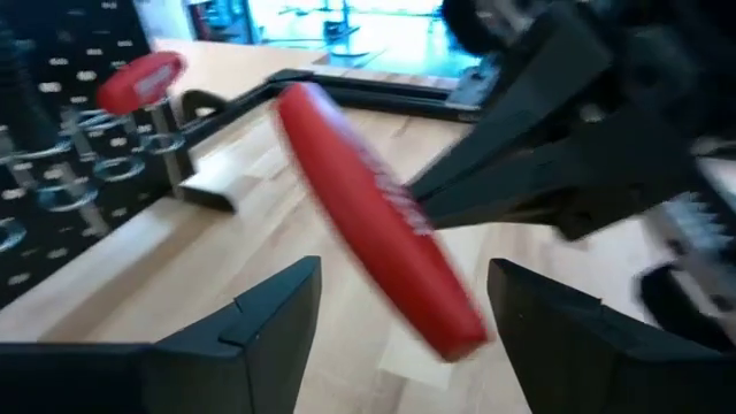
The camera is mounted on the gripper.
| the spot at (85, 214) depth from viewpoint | 262 mm |
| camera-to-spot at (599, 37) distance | 114 mm |
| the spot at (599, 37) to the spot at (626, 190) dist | 48 mm |
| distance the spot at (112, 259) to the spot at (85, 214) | 71 mm |
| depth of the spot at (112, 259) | 318 mm |
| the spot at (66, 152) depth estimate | 245 mm |
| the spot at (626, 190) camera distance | 116 mm |
